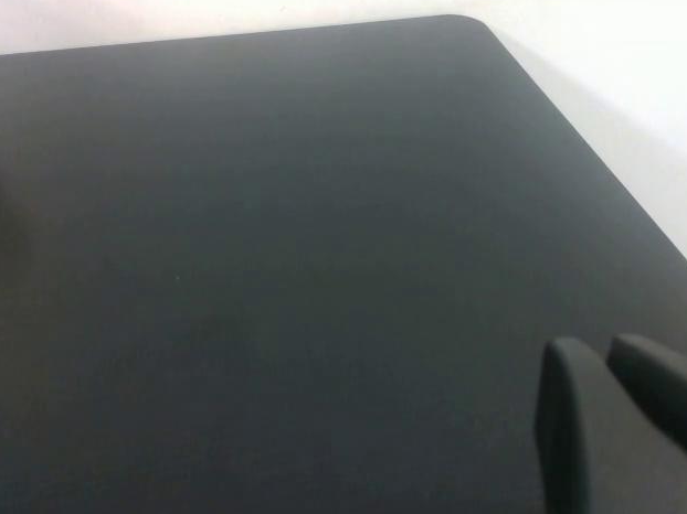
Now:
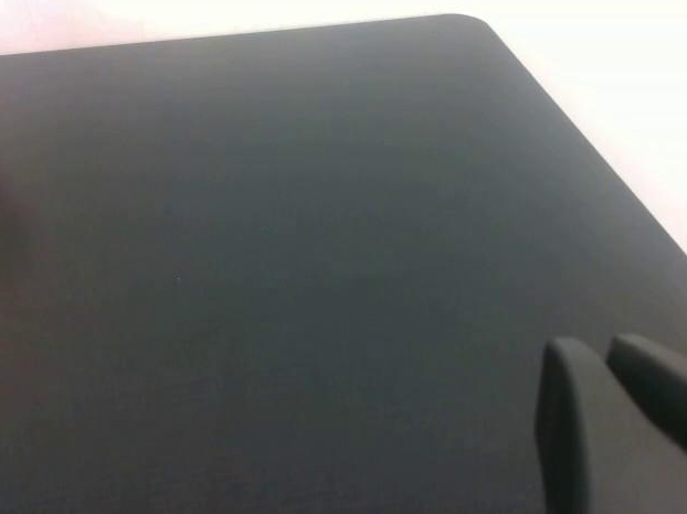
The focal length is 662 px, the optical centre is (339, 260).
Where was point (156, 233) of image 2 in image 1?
[153, 231]
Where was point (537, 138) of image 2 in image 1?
[536, 139]
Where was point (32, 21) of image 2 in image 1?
[31, 20]
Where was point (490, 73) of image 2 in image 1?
[489, 74]
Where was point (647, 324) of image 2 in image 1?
[646, 325]
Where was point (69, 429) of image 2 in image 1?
[64, 427]
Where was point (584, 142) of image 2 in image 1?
[583, 143]
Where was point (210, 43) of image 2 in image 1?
[209, 43]
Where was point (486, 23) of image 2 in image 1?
[485, 25]
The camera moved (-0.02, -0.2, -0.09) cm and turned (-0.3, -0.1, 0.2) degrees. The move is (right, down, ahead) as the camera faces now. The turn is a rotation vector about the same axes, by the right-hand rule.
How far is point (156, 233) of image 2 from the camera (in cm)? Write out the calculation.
Same point in image 1: (153, 231)
Lens distortion: small
With the camera's turn undone = (153, 231) rotated by (0.3, 0.1, -0.2) degrees = (154, 228)
Parallax in y = 228 - 233 = -5 px, too small to triangulate
Estimated depth: about 36.6 cm
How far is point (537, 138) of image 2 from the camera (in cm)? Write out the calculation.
Same point in image 1: (536, 139)
Lens distortion: small
With the camera's turn undone = (536, 139) rotated by (0.3, 0.1, -0.2) degrees = (537, 135)
Parallax in y = 135 - 138 = -3 px, too small to triangulate
Estimated depth: about 45.6 cm
